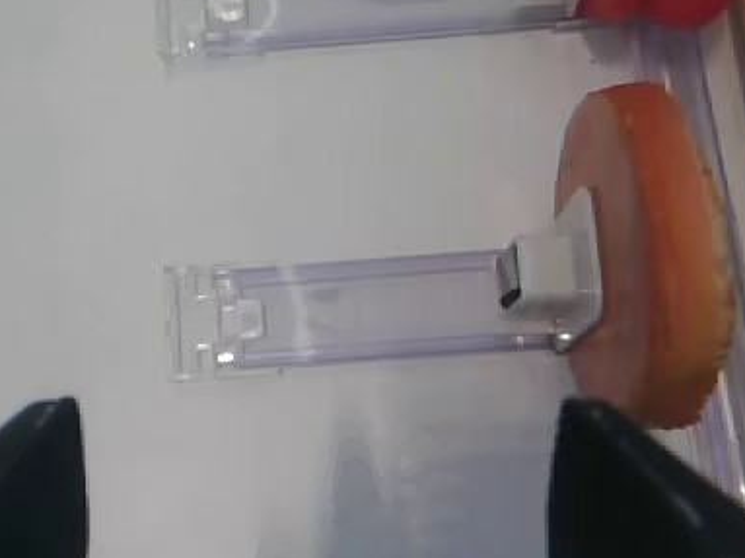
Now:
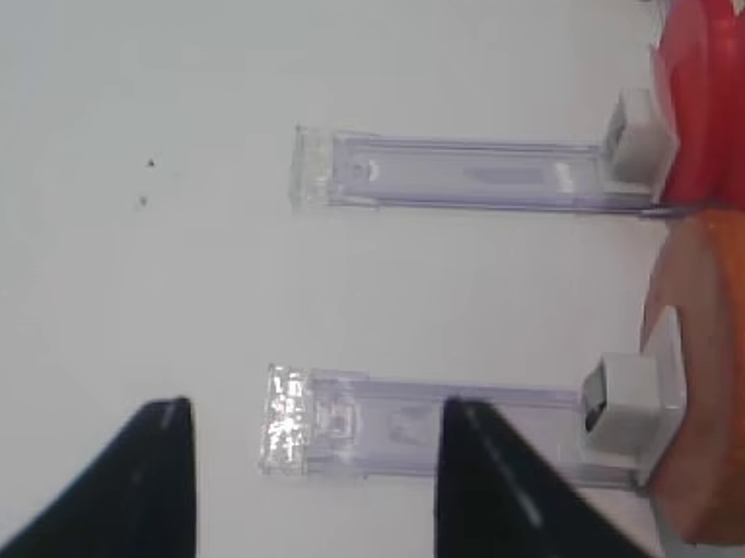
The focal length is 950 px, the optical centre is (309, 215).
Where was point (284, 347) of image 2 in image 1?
[177, 238]
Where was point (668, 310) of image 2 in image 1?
[582, 190]
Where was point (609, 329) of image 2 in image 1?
[524, 172]
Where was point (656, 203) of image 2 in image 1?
[571, 16]
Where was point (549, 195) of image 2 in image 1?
[452, 16]
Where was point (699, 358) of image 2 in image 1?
[616, 260]
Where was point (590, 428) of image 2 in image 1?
[507, 306]
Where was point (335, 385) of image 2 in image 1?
[239, 280]
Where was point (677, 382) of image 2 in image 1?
[594, 274]
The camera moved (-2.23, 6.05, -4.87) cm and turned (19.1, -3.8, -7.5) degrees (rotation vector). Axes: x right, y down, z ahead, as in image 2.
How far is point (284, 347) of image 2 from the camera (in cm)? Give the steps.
In image 1: (177, 238)
Lens distortion: small
Without the rotation = (177, 238) rotated by (-19.1, 3.8, 7.5) degrees = (211, 553)
Shift in y = 553 - 347 = 206 px
Pixels from centre = 553 - 215 = 338 px
Depth = (focal length * move down - pixels from centre * move ahead) / shift = (950 * 6.05 - 338 * (-4.87)) / 206 = (5747.5 - (-1646.06)) / 206 = 7393.56 / 206 = 35.9 cm
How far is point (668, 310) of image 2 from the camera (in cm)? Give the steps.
In image 1: (582, 190)
Lens distortion: small
Without the rotation = (582, 190) rotated by (-19.1, 3.8, 7.5) degrees = (649, 563)
Shift in y = 563 - 310 = 253 px
Pixels from centre = 563 - 215 = 348 px
Depth = (focal length * move down - pixels from centre * move ahead) / shift = (950 * 6.05 - 348 * (-4.87)) / 253 = (5747.5 - (-1694.76)) / 253 = 7442.26 / 253 = 29.4 cm
